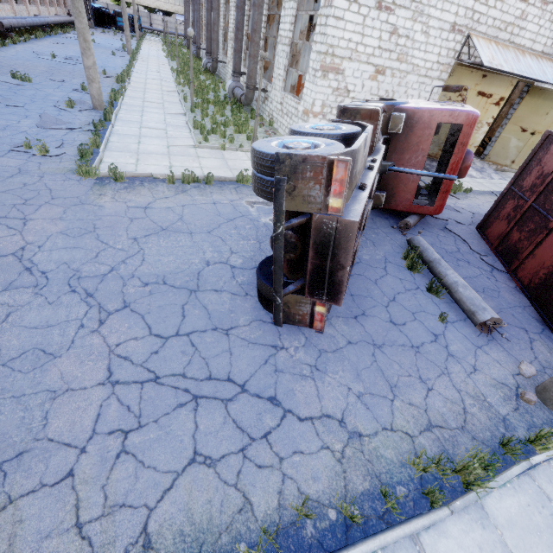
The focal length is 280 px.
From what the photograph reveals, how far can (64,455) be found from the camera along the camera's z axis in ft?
9.65

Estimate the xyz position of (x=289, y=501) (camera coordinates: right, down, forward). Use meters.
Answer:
(0.13, 2.42, 2.97)

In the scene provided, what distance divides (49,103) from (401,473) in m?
17.4

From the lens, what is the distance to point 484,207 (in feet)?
37.4

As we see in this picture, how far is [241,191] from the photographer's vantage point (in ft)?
28.3

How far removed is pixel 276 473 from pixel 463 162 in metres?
8.95

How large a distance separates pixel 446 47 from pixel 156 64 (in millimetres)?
26983

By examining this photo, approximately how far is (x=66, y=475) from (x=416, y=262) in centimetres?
708

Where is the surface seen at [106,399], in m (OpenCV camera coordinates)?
(-2.11, 1.53, 3.43)

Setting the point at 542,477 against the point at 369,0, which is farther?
the point at 369,0

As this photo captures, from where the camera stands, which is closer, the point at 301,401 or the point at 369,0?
the point at 301,401

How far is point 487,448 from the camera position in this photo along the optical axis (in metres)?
3.78

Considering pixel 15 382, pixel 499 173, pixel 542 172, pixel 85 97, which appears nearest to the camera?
pixel 15 382

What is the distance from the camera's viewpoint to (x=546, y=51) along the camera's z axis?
1335cm

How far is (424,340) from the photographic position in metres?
5.13

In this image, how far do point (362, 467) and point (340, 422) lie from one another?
537 mm

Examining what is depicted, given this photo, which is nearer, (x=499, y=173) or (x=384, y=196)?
(x=384, y=196)

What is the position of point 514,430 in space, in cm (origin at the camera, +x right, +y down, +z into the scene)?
(349, 226, 405)

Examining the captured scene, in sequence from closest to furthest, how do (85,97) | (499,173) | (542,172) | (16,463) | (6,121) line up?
(16,463)
(542,172)
(6,121)
(85,97)
(499,173)

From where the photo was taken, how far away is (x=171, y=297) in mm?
4859

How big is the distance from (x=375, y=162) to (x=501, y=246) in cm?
543

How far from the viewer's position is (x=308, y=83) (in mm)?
11781

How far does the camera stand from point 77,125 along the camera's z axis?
10531mm
